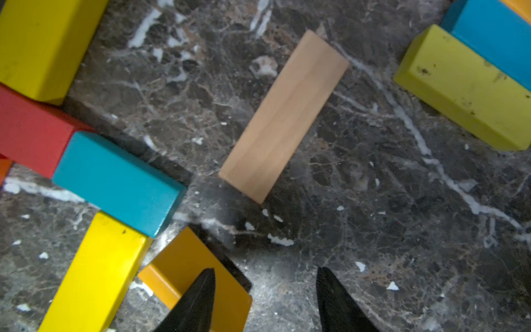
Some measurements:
[request] What distance lies between the orange block located at (170, 273) and the tips of the gripper? Roughly is fine.
[reply] approximately 5cm
[request] Give me the in-plane correction for aiming the gripper at the short yellow block located at (47, 30). Roughly is fine.
[reply] left by 11cm; up by 10cm
[request] The short yellow block located at (47, 30) is how far from the camera? Roughly is fine.
[reply] approximately 9cm
